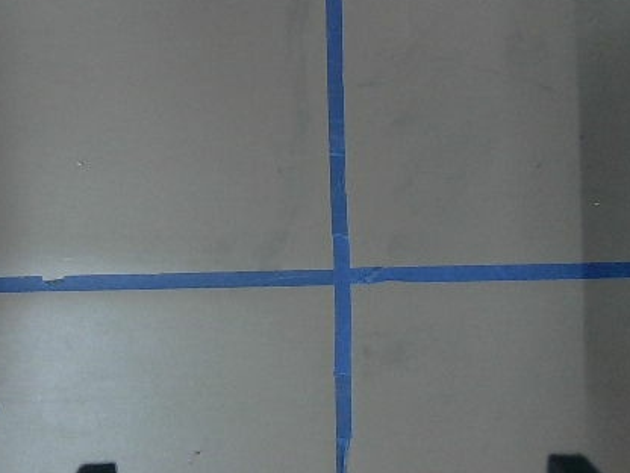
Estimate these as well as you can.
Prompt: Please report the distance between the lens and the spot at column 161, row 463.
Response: Somewhere near 45.3 centimeters.

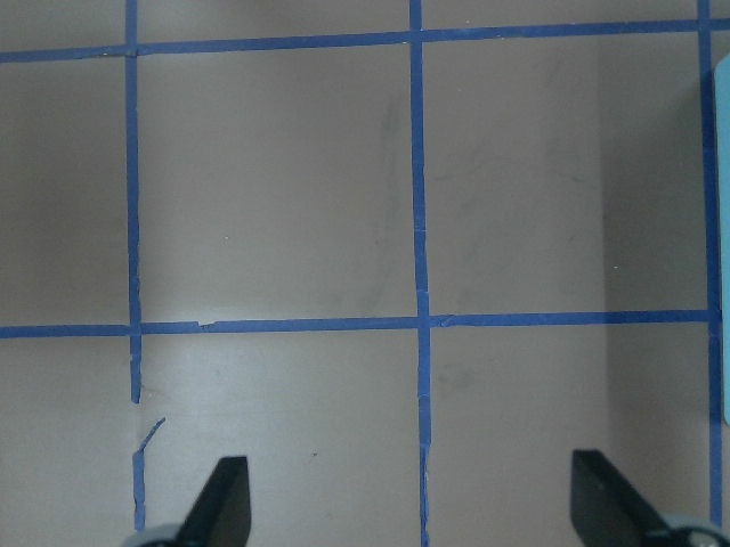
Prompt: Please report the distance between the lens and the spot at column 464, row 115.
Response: Somewhere near 44.4 centimeters.

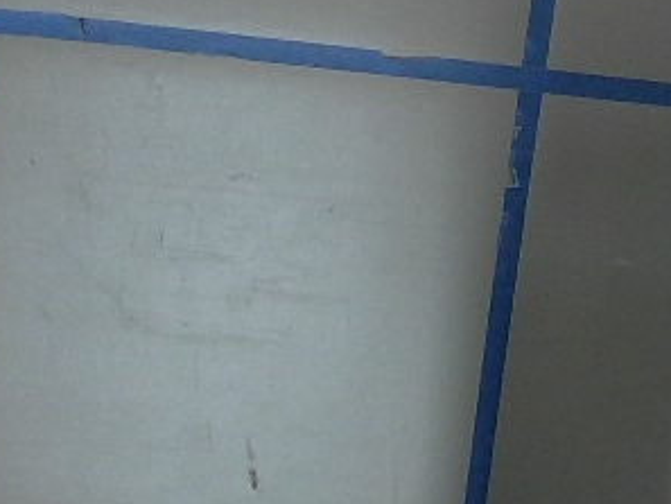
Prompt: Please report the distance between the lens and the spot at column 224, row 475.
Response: Somewhere near 48.9 centimeters.

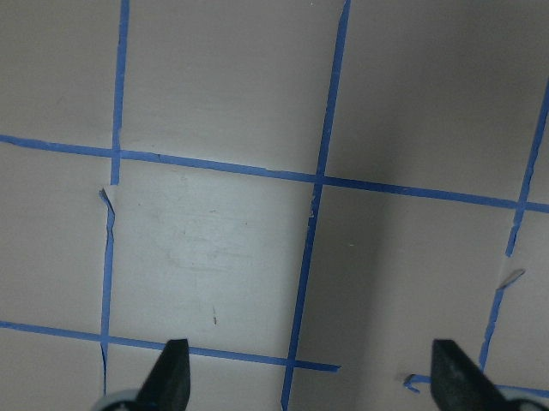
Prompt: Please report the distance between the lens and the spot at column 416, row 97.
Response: Somewhere near 45.1 centimeters.

